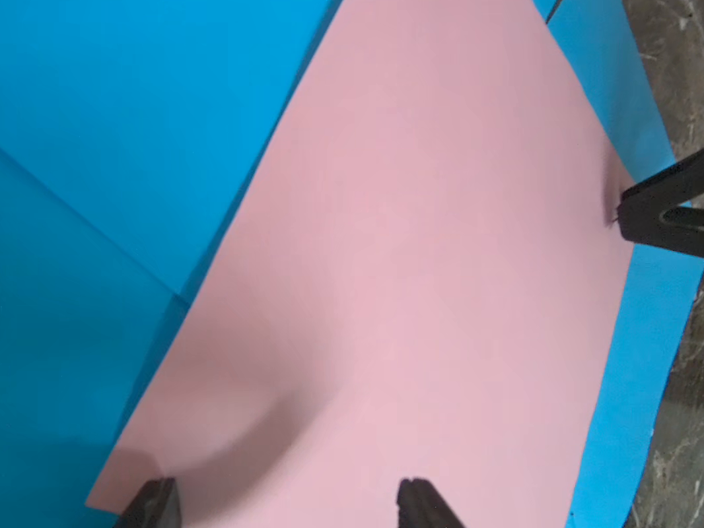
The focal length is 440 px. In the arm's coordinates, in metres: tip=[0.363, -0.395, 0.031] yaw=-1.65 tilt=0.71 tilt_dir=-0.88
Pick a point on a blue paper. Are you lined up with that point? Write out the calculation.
Blue paper: pixel (588, 22)
Where the gripper would land if it went straight down: (252, 470)
Gap right in the picture ≈ 0.158 m
Gap up in the picture ≈ 0.140 m
Picture right, in the arm's axes = (cos(yaw), sin(yaw)) = (cos(-1.65), sin(-1.65)) = (-0.079, -0.997)
Picture up, in the arm's axes = (-sin(yaw), cos(yaw)) = (0.997, -0.079)
Move = gap right × picture right + gap up × picture up = 0.158 × (-0.079, -0.997) + 0.140 × (0.997, -0.079) = (0.127, -0.169) m
Goal = tip + move = (0.363, -0.395) + (0.127, -0.169) = (0.490, -0.564) m
Distance to move = √(0.127² + (-0.169)²) = 0.211 m
Lined up (within 0.02 m)? 0.211 ≥ 0.02, so no
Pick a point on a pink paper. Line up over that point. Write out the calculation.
Pink paper: pixel (394, 338)
Where the gripper would land if it went straight down: (252, 470)
Gap right in the picture ≈ 0.046 m
Gap up in the picture ≈ 0.026 m
Picture right, in the arm's axes = (cos(yaw), sin(yaw)) = (cos(-1.65), sin(-1.65)) = (-0.079, -0.997)
Picture up, in the arm's axes = (-sin(yaw), cos(yaw)) = (0.997, -0.079)
Move = gap right × picture right + gap up × picture up = 0.046 × (-0.079, -0.997) + 0.026 × (0.997, -0.079) = (0.022, -0.048) m
Goal = tip + move = (0.363, -0.395) + (0.022, -0.048) = (0.385, -0.443) m
Distance to move = √(0.022² + (-0.048)²) = 0.053 m
Lined up before moving (within 0.02 m)? 0.053 ≥ 0.02, so no
